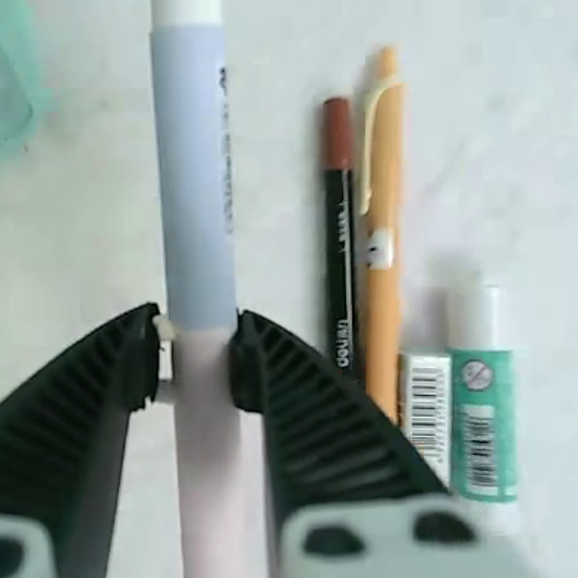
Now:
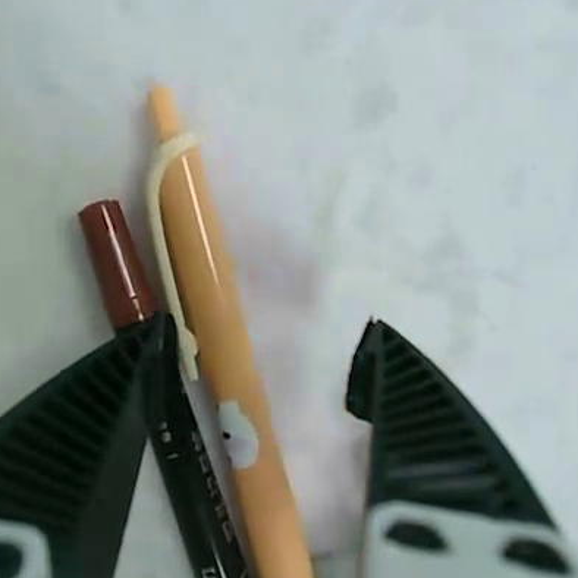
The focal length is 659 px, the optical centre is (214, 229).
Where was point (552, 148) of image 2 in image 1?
[570, 189]
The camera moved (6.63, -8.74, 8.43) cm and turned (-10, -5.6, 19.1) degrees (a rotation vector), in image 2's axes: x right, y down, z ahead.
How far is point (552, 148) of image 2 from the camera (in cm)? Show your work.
Same point in image 1: (570, 189)
Lens distortion: small
With the camera's turn undone = (570, 189) rotated by (10, 5.6, -19.1) degrees = (618, -73)
Shift in y = -73 - 148 = -221 px
Pixels from centre = -73 - 229 = -302 px
Depth = (focal length · move down - pixels from centre · move ahead) / shift = (659 · (-8.74) - (-302) · 8.43) / (-221) = (-5759.66 - (-2545.86)) / (-221) = -3213.8 / (-221) = 14.5 cm
